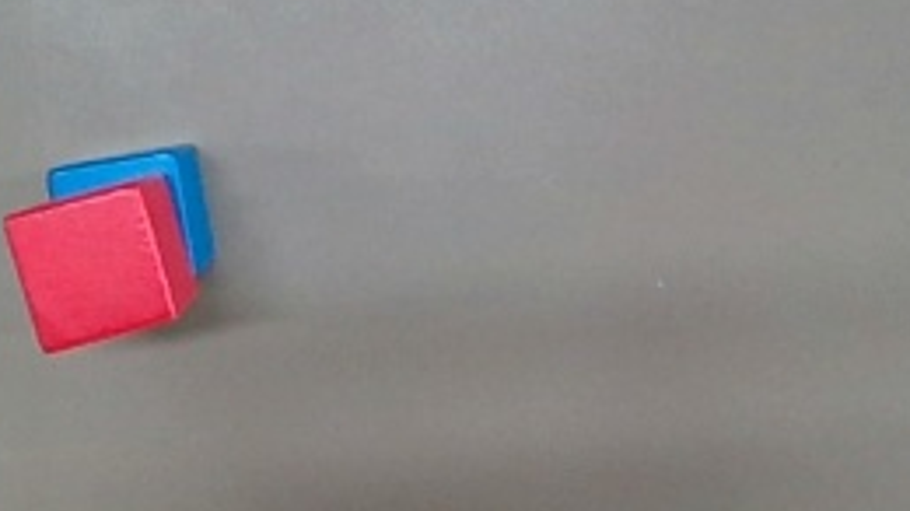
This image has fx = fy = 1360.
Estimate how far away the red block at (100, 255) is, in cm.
46.0
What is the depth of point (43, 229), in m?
0.453
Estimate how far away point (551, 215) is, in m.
0.553
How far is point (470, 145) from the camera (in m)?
0.549
